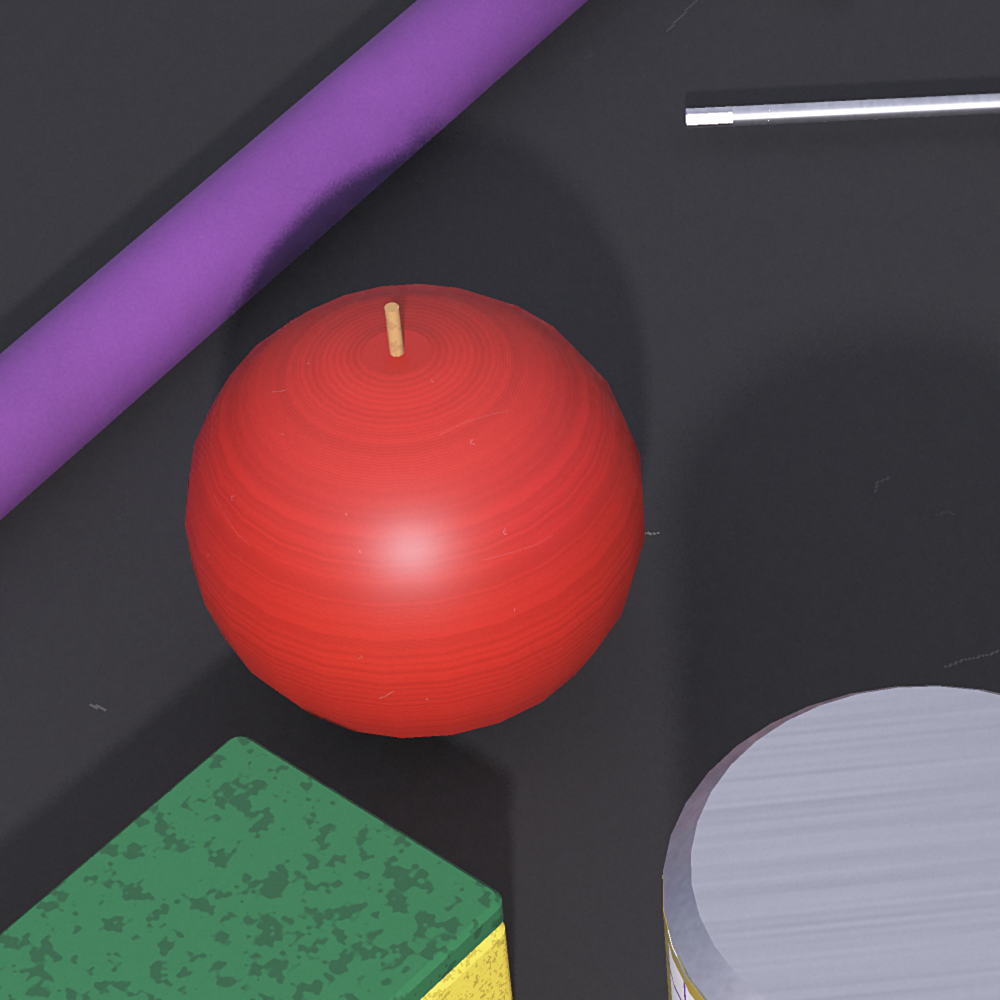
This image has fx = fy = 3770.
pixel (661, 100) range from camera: 0.822 metres
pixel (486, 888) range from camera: 0.617 metres
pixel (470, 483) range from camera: 0.639 metres
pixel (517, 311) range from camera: 0.671 metres
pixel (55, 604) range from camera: 0.721 metres
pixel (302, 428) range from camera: 0.646 metres
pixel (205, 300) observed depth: 0.757 metres
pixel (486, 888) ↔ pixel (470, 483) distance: 0.070 metres
